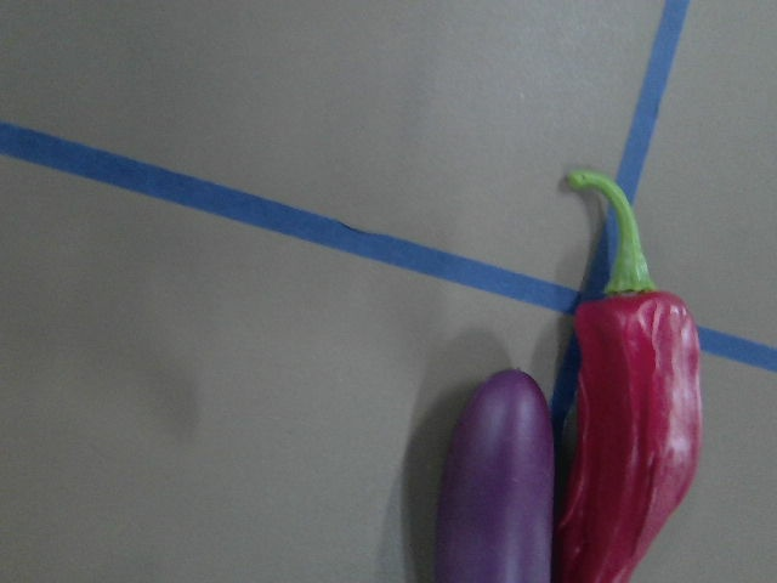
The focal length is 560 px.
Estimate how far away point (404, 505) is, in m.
0.21
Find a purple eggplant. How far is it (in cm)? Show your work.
Location: (494, 510)
Edges: (444, 475), (553, 478)
Apparent size = √((553 - 444)² + (478 - 475)²) = 109 px
Real size ≈ 3.7 cm
Distance = focal length · real size / apparent size = 560 · 3.7 / 109 = 19.0 cm
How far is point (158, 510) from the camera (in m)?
0.20
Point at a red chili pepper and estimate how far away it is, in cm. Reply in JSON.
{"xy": [635, 464], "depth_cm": 19.6}
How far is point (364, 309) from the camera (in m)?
0.20
